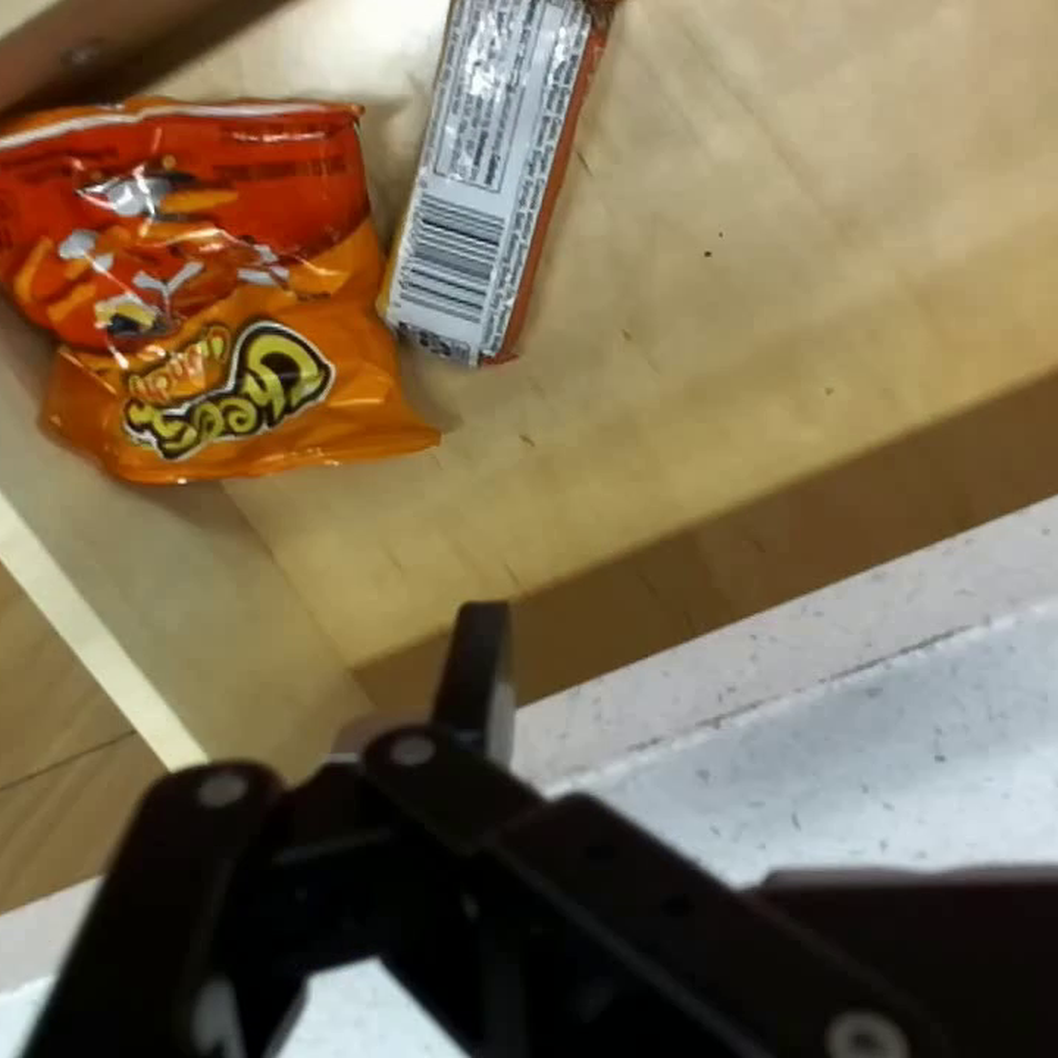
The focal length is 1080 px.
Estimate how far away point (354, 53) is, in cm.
30.3
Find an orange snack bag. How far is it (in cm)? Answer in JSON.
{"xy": [160, 218], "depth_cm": 29.3}
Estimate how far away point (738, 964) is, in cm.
7.7
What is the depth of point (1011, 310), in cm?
32.0
